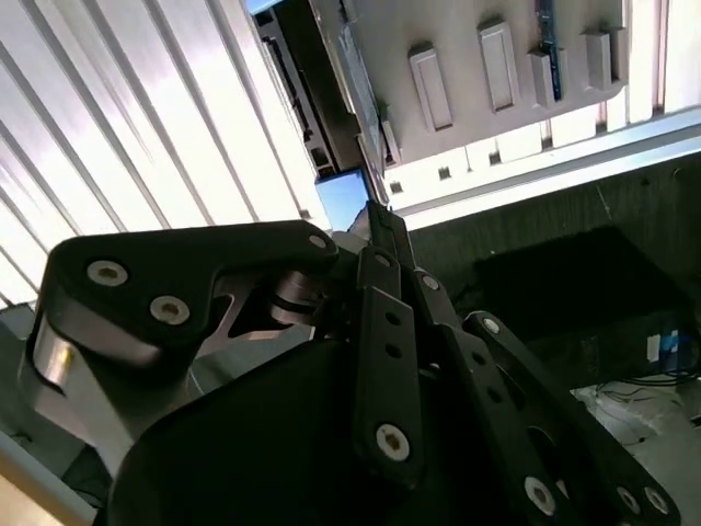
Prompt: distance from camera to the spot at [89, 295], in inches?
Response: 3 in

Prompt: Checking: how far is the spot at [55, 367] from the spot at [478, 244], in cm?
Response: 130 cm

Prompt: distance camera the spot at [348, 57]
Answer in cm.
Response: 21 cm

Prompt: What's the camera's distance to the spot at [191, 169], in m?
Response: 0.35 m

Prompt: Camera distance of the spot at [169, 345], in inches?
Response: 3 in

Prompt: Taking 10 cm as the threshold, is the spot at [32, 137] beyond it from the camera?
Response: Yep

